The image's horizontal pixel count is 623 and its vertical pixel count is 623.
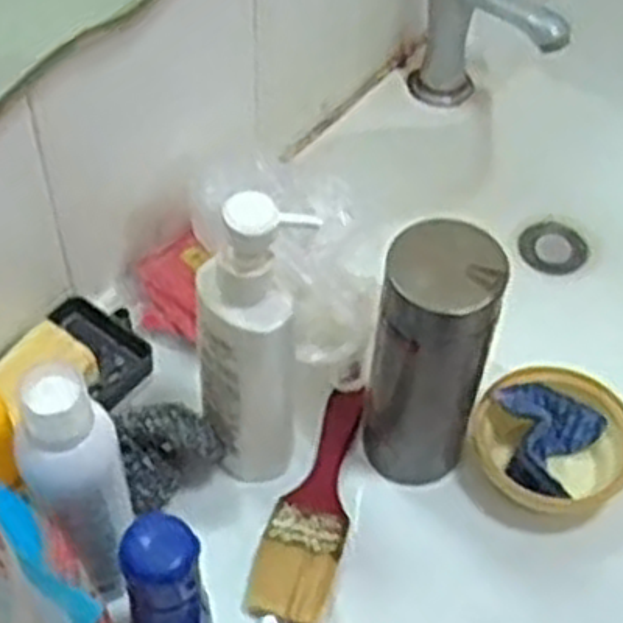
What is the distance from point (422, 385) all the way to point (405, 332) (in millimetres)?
53

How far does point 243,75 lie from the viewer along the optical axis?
2.710 ft

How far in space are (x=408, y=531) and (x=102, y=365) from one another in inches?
9.29

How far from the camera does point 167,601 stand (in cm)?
55.4

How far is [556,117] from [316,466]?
0.526 meters

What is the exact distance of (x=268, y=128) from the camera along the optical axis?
0.887 m

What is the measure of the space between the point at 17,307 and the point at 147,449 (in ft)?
0.453

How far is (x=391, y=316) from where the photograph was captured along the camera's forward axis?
2.006 feet

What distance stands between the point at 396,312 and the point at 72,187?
0.247 meters

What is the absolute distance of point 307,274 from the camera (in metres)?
0.683

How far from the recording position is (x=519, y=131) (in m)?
1.110

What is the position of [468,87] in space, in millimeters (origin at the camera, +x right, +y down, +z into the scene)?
(136, -196, 991)

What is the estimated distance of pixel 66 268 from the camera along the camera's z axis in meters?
0.762

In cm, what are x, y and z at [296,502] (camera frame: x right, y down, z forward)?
(-1.0, 12.0, 70.1)

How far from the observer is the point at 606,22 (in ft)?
3.626

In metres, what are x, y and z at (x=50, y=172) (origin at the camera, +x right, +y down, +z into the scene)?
(-0.164, -0.087, 0.693)

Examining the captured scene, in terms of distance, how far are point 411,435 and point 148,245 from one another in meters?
0.256

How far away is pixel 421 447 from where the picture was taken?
2.295 feet
